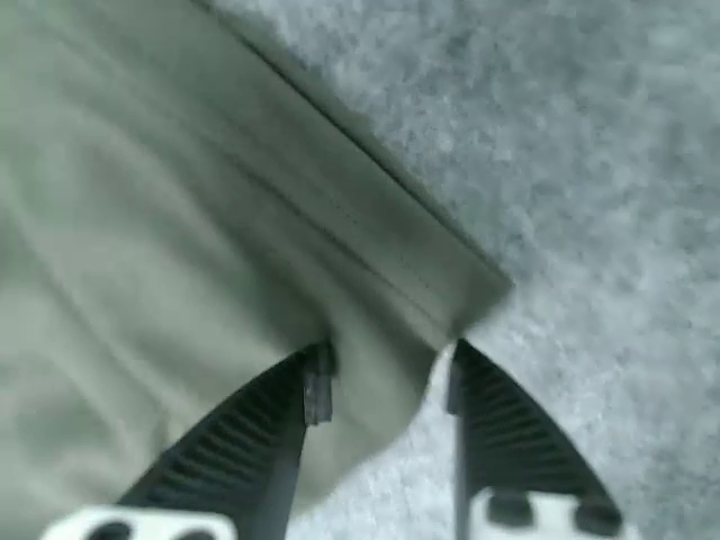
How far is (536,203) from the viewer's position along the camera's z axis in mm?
119

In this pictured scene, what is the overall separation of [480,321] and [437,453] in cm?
4.4

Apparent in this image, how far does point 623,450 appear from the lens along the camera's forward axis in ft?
0.491

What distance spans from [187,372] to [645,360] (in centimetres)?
11.8

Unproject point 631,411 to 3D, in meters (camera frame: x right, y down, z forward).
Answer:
(0.077, 0.040, 0.144)

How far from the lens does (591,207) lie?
119mm

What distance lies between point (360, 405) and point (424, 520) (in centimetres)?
5.9

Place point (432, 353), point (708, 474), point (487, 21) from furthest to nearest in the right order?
point (708, 474), point (432, 353), point (487, 21)

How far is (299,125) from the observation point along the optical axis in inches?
4.31

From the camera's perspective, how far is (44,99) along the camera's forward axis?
0.106 meters

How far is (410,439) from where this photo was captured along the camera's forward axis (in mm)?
145

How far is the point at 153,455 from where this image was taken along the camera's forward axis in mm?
126

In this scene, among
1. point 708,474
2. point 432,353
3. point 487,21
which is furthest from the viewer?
point 708,474

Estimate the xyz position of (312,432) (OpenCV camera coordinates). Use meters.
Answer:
(-0.011, 0.041, 0.128)

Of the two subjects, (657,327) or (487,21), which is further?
(657,327)

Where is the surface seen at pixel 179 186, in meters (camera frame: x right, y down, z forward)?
(-0.039, -0.019, 0.112)

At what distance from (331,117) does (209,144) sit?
27 millimetres

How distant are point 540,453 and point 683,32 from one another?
91 millimetres

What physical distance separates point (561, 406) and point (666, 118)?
0.258ft

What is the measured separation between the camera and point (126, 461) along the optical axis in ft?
0.415

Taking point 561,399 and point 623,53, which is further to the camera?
point 561,399

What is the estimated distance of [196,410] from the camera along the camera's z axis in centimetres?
12.1

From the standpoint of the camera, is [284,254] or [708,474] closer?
[284,254]
